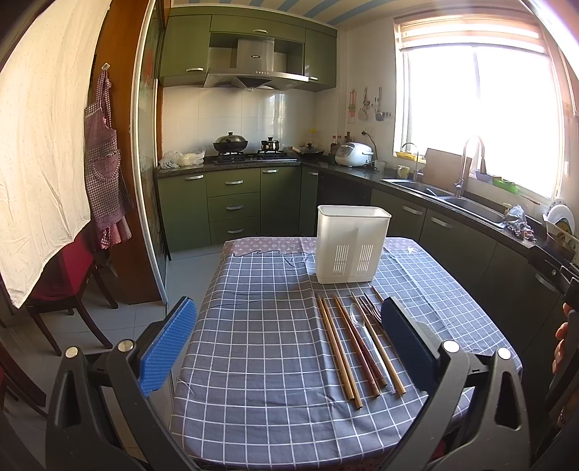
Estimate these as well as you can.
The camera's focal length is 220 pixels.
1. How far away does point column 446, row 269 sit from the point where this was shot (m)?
0.856
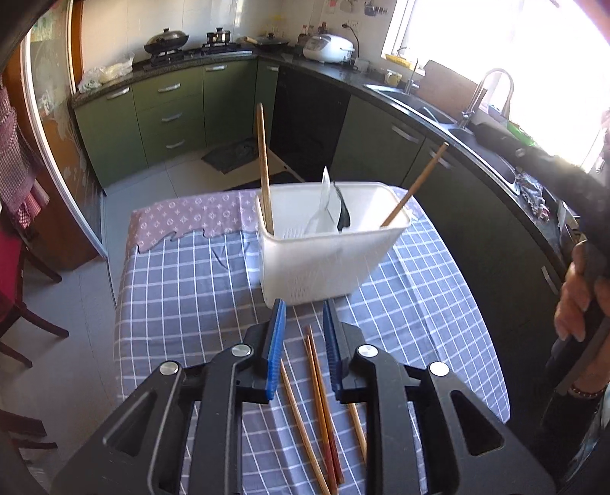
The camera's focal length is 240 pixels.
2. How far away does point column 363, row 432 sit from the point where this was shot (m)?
0.219
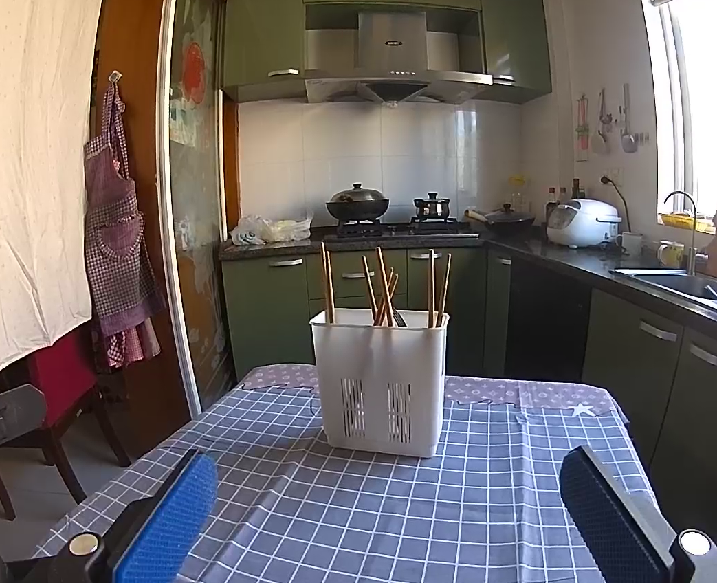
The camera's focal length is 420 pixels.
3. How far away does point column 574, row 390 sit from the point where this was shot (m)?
0.582
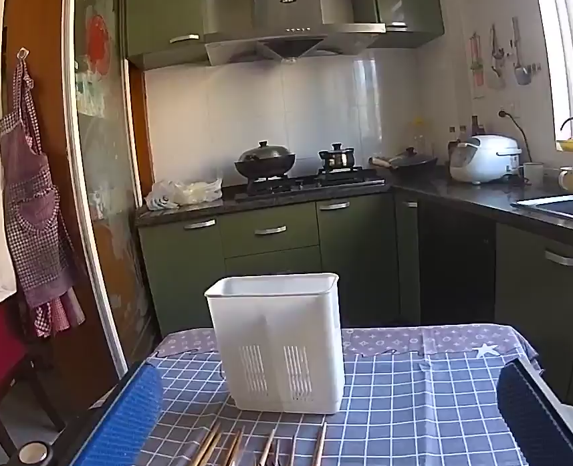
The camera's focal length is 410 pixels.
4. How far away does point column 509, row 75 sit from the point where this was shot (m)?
1.660
